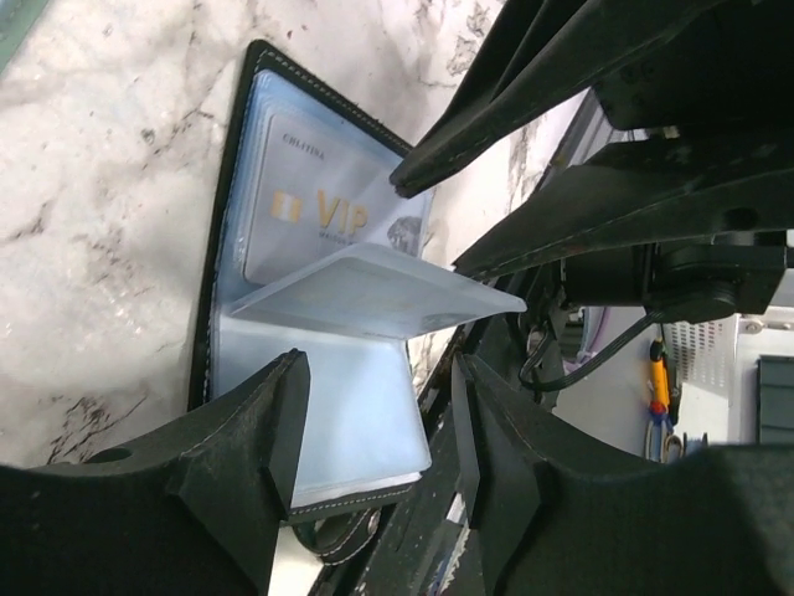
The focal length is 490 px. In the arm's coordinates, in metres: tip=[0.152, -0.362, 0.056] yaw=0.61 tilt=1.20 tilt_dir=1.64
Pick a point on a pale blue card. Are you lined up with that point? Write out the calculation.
Pale blue card: at (316, 205)
Spot straight below the gripper: (282, 359)
Gap right in the image ≈ 0.001 m
Gap up in the image ≈ 0.054 m
Image right, in the arm's axes = (cos(yaw), sin(yaw)) = (cos(0.61), sin(0.61)) = (0.820, 0.573)
Image up, in the arm's axes = (-sin(yaw), cos(yaw)) = (-0.573, 0.820)
Move = gap right * image right + gap up * image up = 0.001 * (0.820, 0.573) + 0.054 * (-0.573, 0.820) = (-0.030, 0.045) m
New position = tip + move = (0.152, -0.362) + (-0.030, 0.045) = (0.122, -0.317) m
Length of the move = sqrt((-0.030)^2 + 0.045^2) = 0.054 m
Lined up (within 0.02 m)? 0.054 >= 0.02, so no
